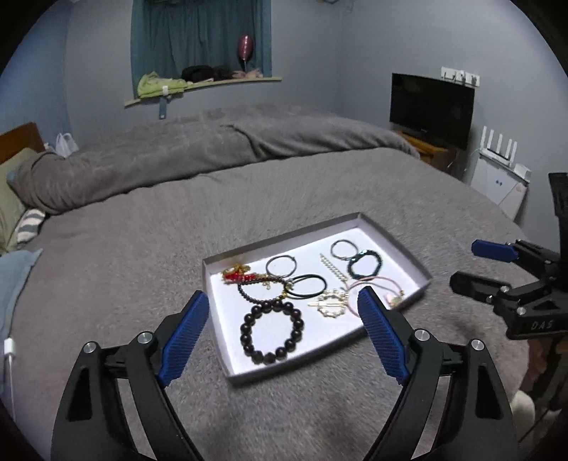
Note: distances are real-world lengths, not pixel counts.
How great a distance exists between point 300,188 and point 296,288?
31.6 cm

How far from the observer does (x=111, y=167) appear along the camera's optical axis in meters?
0.58

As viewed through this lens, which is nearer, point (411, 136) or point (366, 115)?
point (411, 136)

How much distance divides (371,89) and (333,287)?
2.17 metres

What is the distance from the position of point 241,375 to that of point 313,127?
816 millimetres

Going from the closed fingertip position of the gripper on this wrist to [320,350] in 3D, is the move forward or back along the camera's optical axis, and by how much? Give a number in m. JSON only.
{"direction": "forward", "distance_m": 0.076}

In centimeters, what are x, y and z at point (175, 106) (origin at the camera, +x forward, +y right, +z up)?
(166.9, -105.1, 123.9)

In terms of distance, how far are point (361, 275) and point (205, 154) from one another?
1.994ft

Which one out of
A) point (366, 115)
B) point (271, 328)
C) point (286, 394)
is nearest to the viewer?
point (286, 394)

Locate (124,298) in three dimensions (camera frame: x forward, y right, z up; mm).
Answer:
(283, -269, -108)

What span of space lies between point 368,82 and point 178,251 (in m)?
2.27

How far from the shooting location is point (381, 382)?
182 mm

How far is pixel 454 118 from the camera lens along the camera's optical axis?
3.096 feet

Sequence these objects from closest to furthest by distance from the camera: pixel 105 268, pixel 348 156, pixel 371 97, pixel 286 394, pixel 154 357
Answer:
pixel 154 357
pixel 286 394
pixel 105 268
pixel 348 156
pixel 371 97

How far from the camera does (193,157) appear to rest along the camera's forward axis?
65.0 centimetres

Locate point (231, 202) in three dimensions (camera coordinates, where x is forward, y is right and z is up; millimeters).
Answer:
(512, -126, 77)

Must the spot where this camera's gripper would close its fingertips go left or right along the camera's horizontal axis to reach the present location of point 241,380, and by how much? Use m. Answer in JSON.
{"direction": "left", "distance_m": 0.045}

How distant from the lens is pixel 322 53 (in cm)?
184.3

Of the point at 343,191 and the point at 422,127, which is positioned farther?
the point at 422,127

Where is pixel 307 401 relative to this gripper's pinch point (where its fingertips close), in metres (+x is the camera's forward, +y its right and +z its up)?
(0.047, 0.025, -0.139)

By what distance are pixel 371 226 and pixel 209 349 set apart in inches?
12.93

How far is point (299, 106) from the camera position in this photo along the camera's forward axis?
1.31 metres

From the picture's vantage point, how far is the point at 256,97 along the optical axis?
195.0 centimetres

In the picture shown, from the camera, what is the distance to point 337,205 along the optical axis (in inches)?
19.05

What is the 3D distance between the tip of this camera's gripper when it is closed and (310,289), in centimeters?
18.3

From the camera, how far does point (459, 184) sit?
578mm

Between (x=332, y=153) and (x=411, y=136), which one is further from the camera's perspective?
(x=411, y=136)
